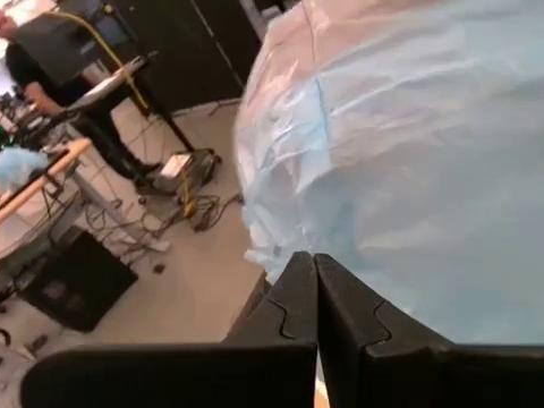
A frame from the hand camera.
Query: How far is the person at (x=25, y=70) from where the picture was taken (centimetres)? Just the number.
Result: 233
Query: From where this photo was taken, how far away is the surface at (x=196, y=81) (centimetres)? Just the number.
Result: 377
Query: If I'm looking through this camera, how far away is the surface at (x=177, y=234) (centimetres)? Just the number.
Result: 266
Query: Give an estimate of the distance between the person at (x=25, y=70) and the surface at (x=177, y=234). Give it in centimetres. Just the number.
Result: 139
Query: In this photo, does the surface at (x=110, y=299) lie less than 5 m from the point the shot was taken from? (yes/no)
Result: Yes
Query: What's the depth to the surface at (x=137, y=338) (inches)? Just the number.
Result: 81
